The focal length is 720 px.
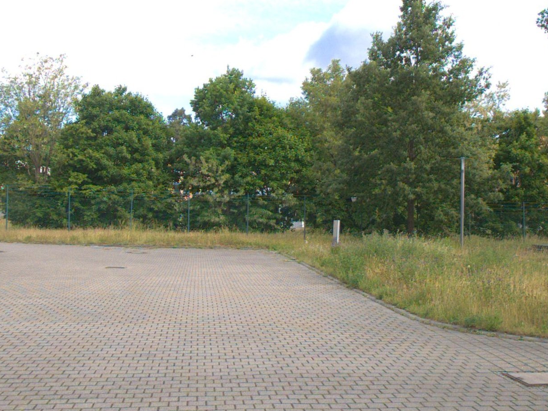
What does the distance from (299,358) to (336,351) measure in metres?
0.62

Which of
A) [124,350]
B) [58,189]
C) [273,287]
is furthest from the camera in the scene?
[58,189]

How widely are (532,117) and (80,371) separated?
48.3 m

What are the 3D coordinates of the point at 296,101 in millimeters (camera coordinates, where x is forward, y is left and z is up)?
(51837, -1582, 7081)

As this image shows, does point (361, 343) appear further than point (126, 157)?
No

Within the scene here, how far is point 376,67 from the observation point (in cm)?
3446

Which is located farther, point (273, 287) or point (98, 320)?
point (273, 287)

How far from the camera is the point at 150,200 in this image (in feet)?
162

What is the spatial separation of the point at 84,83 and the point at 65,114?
2508 millimetres

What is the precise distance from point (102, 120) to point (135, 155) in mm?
3194

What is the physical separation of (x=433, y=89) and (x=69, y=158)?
82.9 feet

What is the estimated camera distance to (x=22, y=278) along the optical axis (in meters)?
15.6

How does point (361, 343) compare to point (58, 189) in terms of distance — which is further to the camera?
point (58, 189)

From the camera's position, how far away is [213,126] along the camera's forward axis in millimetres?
51522

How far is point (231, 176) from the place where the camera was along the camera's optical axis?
49.8 meters

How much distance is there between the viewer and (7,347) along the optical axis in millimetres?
8296

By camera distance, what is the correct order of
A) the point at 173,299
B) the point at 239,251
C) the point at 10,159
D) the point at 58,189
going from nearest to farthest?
the point at 173,299, the point at 239,251, the point at 58,189, the point at 10,159

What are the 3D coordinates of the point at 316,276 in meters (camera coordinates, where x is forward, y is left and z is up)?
(17.75, -1.05, -1.65)

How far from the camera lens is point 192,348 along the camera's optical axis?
843cm

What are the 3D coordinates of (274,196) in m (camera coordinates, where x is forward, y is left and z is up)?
(49.34, -0.02, 0.59)

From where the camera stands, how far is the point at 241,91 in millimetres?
52239

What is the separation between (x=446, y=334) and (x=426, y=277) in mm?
3290

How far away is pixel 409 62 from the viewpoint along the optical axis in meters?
36.3
